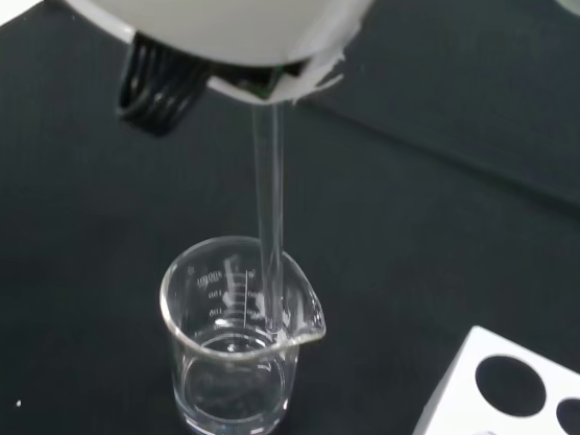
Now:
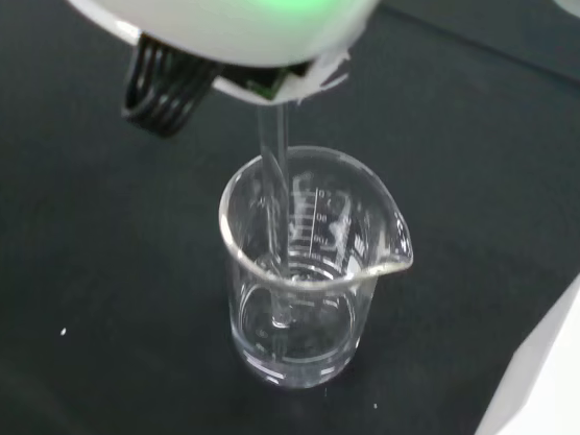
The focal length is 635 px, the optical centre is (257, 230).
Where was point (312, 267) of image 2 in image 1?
[246, 336]
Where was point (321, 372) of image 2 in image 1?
[254, 432]
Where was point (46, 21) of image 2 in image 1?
[5, 114]
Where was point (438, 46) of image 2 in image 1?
[357, 136]
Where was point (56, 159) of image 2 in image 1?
[14, 242]
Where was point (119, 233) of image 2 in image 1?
[72, 309]
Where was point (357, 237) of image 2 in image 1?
[283, 310]
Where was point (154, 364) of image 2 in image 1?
[105, 430]
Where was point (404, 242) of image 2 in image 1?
[317, 316]
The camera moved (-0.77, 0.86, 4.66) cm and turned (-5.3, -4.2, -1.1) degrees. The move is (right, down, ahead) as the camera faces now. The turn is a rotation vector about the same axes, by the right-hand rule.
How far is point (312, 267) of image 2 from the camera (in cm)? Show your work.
In image 1: (246, 336)
Lens distortion: small
With the camera's turn undone = (246, 336) rotated by (5.3, 4.2, 1.1) degrees = (291, 277)
Parallax in x = 291 - 312 = -21 px
Pixels from centre = 291 - 257 = 34 px
Depth = (focal length * move right - pixels from centre * move ahead) / parallax = (635 * (-0.77) - 34 * 4.66) / (-21) = (-488.95 - 158.44) / (-21) = -647.39 / (-21) = 30.8 cm
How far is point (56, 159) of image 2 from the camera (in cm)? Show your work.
In image 1: (14, 242)
Lens distortion: small
With the camera's turn undone = (14, 242) rotated by (5.3, 4.2, 1.1) degrees = (66, 179)
Parallax in y = 179 - 159 = 20 px
Pixels from centre = 179 - 230 = -51 px
Depth = (focal length * move down - pixels from centre * move ahead) / parallax = (635 * 0.86 - (-51) * 4.66) / 20 = (546.1 - (-237.66)) / 20 = 783.76 / 20 = 39.2 cm
